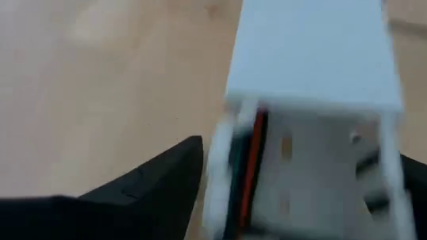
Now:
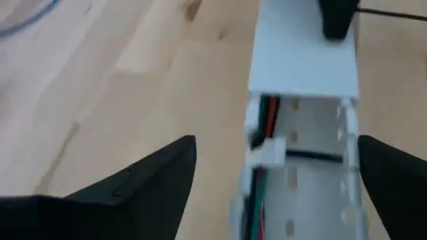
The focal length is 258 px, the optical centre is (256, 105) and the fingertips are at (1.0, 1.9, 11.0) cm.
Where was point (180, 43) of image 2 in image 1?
[157, 14]
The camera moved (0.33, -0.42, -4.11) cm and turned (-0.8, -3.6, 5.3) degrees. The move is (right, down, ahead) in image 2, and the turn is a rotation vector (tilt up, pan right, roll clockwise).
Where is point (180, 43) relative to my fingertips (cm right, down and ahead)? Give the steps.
Same point in image 1: (157, 14)
Lens distortion: small
With the camera's turn undone = (157, 14) rotated by (0.8, 3.6, -5.3) degrees = (167, 21)
Shift in y = 21 − 43 = -22 px
Pixels from centre = 21 − 105 = -84 px
Depth = (focal length × move down − pixels from centre × move ahead) ÷ shift = (258 × (-0.42) − (-84) × (-4.11)) ÷ (-22) = (-108.36 − 345.24) ÷ (-22) = -453.6 ÷ (-22) = 20.6 cm
Right of the camera = (x − centre x) × depth ÷ focal length = (180 − 256) × 20.6 ÷ 258 = -6.1 cm
Down from the camera = (y − centre y) × depth ÷ focal length = (43 − 105) × 20.6 ÷ 258 = -5.0 cm
From the fingertips = (right, down, depth) − fingertips = (-6.1, -5.0, 20.6) − (1.0, 1.9, 11.0) = (-7.1, -6.9, 9.6) cm
Between the fingers? no
